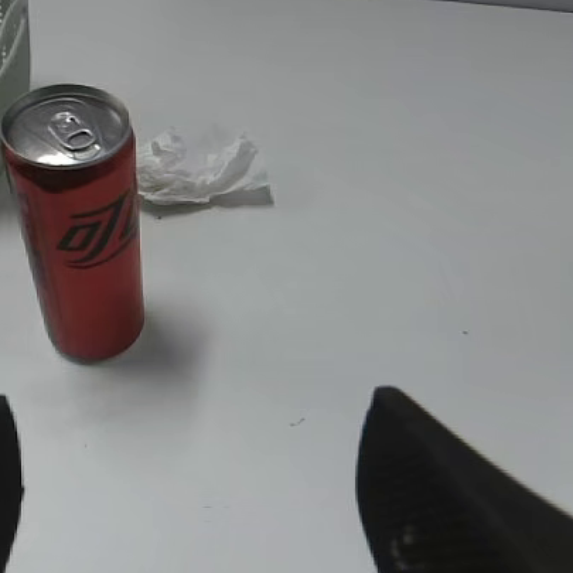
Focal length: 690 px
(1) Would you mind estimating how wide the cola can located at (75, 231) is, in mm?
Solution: 54 mm
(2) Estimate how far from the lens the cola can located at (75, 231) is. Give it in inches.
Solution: 11.8 in
